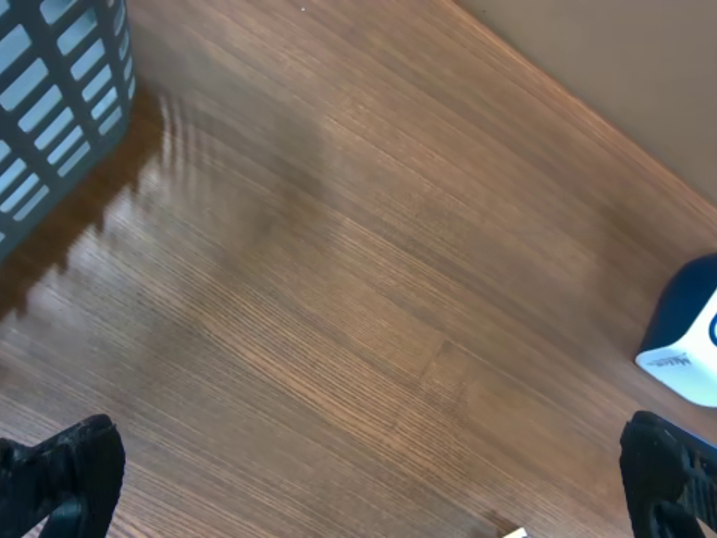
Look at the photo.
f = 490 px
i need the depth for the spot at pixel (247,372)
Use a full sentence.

From the look of it, the spot at pixel (247,372) is 0.351 meters from the camera.

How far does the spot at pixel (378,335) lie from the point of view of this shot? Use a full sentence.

From where the picture was taken, the spot at pixel (378,335) is about 0.378 meters away.

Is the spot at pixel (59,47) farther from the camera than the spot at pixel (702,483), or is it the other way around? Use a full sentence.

Between the spot at pixel (59,47) and the spot at pixel (702,483), the more distant from the lens is the spot at pixel (59,47).

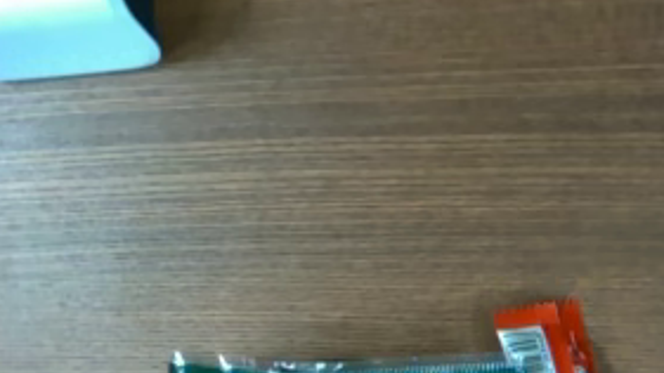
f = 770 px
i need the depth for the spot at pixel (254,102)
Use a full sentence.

From the look of it, the spot at pixel (254,102) is 0.304 meters from the camera.

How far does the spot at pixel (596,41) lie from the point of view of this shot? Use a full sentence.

From where the picture was taken, the spot at pixel (596,41) is about 0.283 meters away.

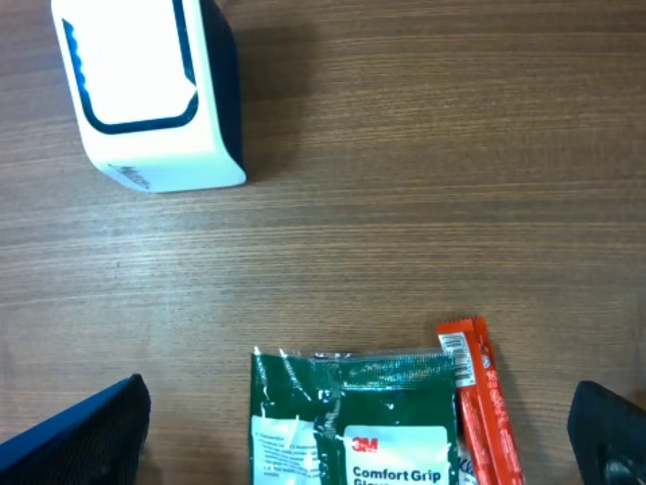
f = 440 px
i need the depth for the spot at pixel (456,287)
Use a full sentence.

From the look of it, the spot at pixel (456,287) is 0.278 meters from the camera.

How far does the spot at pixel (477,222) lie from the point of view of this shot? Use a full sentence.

From where the picture was taken, the spot at pixel (477,222) is about 0.279 meters away.

